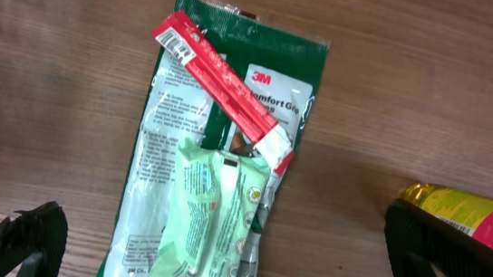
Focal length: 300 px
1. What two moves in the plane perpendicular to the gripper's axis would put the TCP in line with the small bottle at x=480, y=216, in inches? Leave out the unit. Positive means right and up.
+7.2, -3.5
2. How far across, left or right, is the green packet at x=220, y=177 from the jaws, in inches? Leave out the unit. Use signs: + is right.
-0.4
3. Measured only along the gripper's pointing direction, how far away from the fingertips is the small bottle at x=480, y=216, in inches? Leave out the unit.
3.5
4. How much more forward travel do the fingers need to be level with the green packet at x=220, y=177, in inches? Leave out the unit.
4.2
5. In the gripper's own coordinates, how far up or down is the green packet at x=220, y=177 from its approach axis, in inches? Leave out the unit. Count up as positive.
-2.6
